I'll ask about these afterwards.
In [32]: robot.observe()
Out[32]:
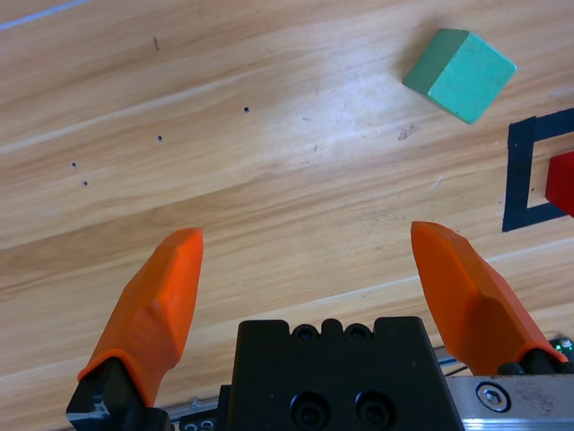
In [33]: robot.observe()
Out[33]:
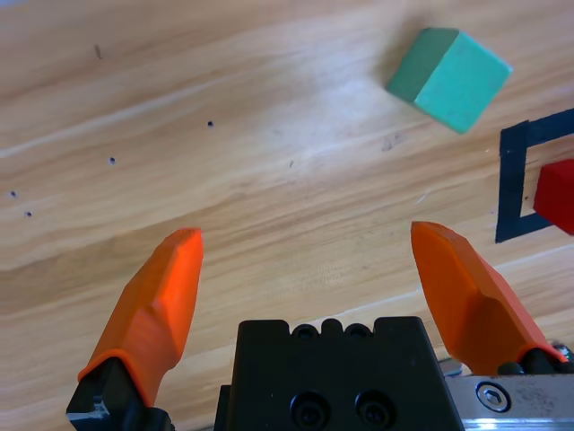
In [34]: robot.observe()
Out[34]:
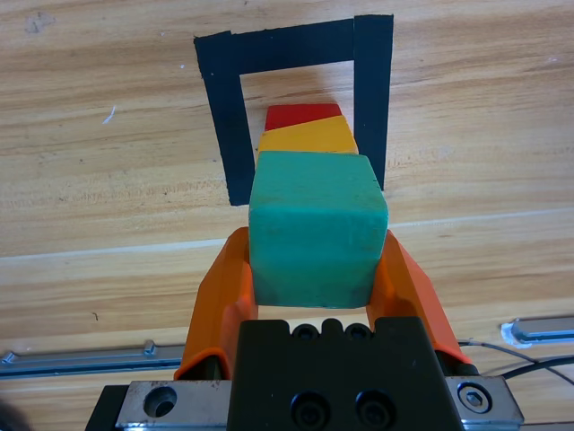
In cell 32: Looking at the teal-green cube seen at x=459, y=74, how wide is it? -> 2 in
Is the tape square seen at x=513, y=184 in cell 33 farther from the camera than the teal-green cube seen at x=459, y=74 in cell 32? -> yes
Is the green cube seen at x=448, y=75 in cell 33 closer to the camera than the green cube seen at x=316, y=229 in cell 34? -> no
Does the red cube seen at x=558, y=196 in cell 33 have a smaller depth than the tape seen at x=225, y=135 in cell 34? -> no
